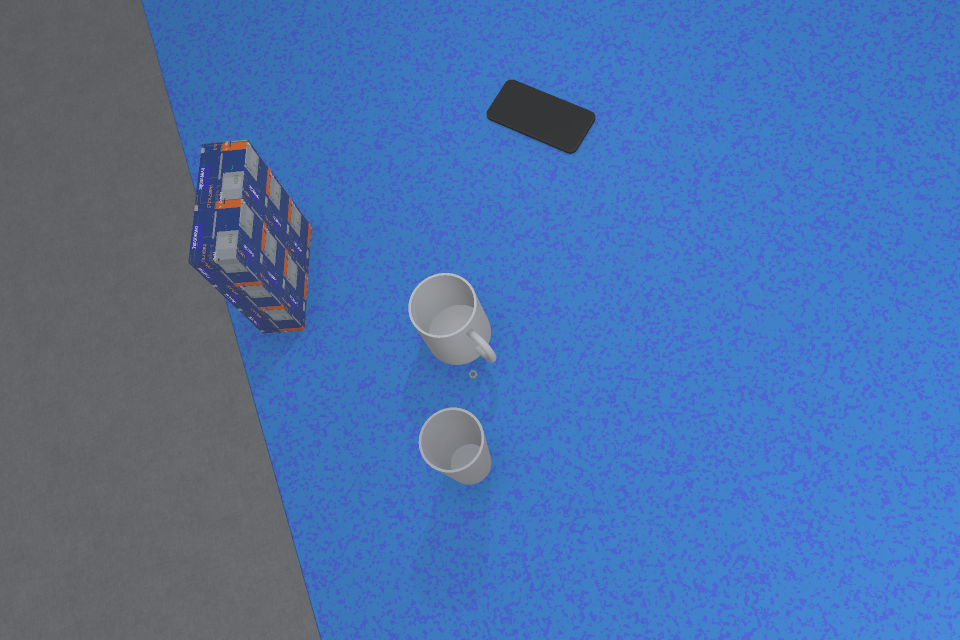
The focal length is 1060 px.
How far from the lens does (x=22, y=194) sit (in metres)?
2.734

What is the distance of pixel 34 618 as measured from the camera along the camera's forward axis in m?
2.306

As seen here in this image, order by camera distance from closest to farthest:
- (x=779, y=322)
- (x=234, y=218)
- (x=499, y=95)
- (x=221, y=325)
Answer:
1. (x=234, y=218)
2. (x=779, y=322)
3. (x=499, y=95)
4. (x=221, y=325)

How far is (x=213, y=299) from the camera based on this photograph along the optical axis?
2516 mm

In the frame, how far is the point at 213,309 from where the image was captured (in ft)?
8.222

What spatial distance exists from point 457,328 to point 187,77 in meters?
0.610

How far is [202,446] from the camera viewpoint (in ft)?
7.816

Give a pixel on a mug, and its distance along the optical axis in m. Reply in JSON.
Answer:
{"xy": [448, 314], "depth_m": 1.381}

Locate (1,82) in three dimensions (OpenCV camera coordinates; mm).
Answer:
(-1304, -647, 2886)

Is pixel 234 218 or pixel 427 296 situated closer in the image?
pixel 234 218

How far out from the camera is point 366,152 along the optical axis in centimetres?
150.0

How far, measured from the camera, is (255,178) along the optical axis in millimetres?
1275

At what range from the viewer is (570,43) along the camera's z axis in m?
1.504

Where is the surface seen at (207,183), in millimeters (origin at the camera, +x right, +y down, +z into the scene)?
(-321, -161, 1247)

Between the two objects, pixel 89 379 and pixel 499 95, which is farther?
pixel 89 379

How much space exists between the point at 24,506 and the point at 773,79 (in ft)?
6.202

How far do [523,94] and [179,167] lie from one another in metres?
1.452

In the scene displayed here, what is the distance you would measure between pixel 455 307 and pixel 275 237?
0.247 meters

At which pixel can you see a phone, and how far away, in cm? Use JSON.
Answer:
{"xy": [541, 116], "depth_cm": 146.0}
